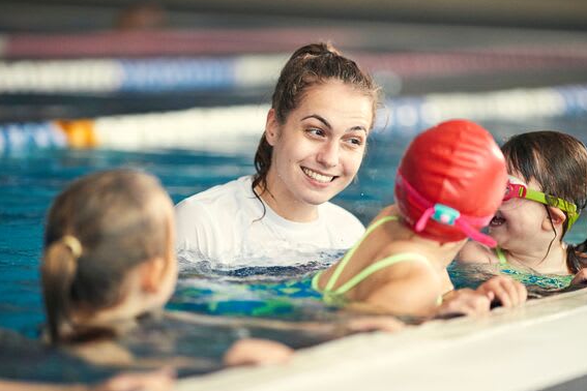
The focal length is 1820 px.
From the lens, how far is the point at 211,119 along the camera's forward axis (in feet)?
51.7

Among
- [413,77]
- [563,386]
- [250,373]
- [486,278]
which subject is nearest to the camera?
[250,373]

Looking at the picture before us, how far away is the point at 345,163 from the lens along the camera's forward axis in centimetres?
633

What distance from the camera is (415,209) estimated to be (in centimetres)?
480

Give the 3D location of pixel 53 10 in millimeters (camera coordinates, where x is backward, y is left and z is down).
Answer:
(-28779, 3804, -2927)

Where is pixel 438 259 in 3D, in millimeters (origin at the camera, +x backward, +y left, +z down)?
(-4963, -396, 174)

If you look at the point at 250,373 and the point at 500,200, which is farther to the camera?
the point at 500,200

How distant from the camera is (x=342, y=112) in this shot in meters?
6.20

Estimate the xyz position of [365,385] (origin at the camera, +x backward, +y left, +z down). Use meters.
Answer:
(-4.07, -0.16, 0.43)

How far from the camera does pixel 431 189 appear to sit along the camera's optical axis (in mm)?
4735

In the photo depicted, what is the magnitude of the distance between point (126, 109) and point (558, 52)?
11433mm

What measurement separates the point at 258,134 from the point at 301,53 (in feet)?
29.8

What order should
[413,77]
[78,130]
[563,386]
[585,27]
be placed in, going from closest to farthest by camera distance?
1. [563,386]
2. [78,130]
3. [413,77]
4. [585,27]

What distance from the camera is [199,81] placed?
20085mm

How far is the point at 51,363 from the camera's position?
4000 mm

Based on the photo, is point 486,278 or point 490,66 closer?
point 486,278

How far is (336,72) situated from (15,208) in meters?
3.33

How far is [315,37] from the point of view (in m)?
25.8

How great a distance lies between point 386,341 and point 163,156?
8.68 m

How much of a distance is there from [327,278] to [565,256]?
1905mm

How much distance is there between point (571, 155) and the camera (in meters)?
6.52

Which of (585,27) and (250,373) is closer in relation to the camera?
(250,373)

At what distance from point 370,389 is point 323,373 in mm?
186
